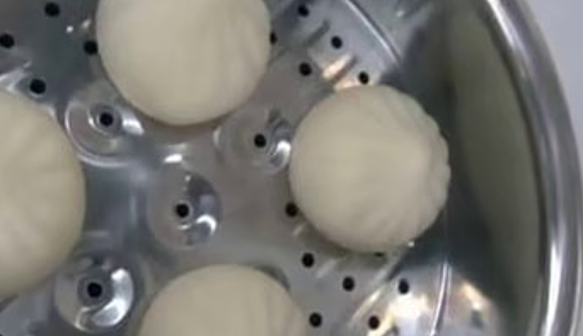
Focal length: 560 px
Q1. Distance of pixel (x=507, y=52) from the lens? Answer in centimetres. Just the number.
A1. 25.6

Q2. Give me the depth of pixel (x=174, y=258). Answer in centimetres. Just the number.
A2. 23.6

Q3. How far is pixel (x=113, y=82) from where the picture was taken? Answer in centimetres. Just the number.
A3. 23.4

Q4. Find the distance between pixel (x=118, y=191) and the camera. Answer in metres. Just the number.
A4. 0.234

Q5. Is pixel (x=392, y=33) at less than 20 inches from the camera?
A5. yes

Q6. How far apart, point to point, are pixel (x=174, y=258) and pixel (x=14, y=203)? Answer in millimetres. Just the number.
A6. 80

